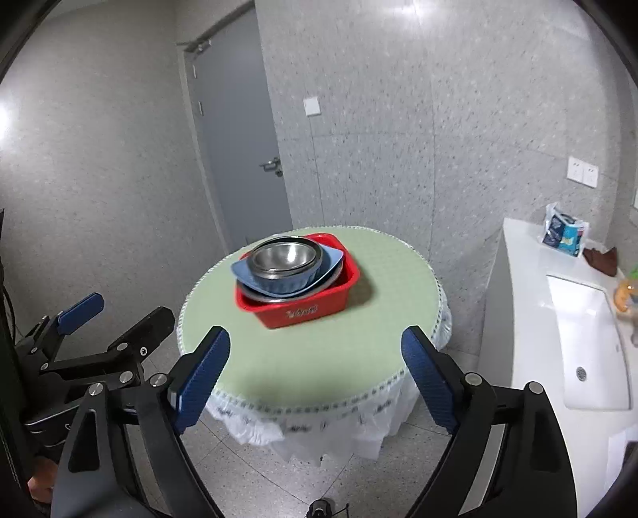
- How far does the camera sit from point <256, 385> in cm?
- approx. 35.1 centimeters
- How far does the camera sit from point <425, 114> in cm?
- approx. 77.5 centimeters
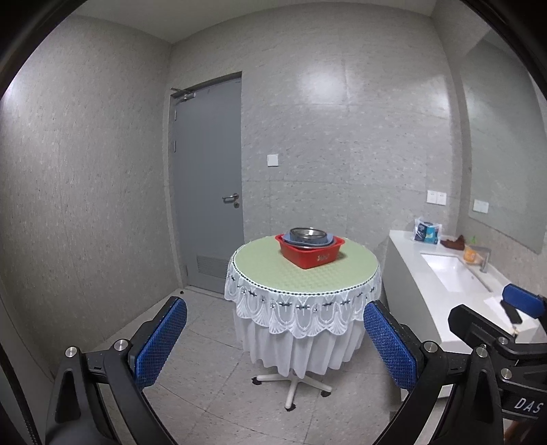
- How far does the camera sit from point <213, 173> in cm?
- approx. 173.1 centimeters
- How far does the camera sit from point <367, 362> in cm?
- approx. 123.8 centimeters
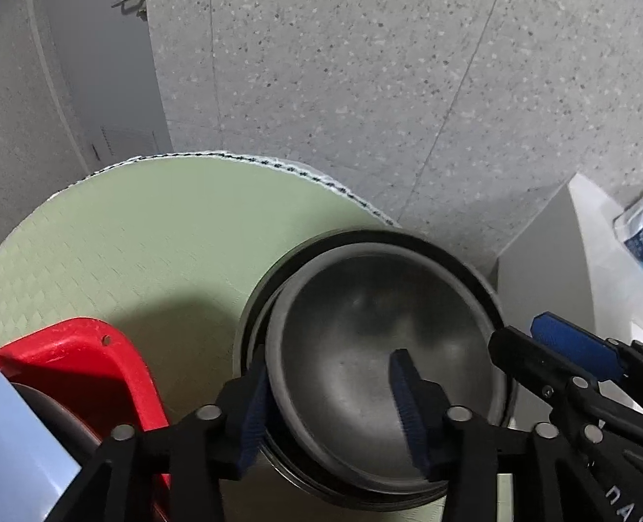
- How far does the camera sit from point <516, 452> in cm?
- approx. 5.8 centimeters
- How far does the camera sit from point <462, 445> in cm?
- approx. 6.0 centimeters
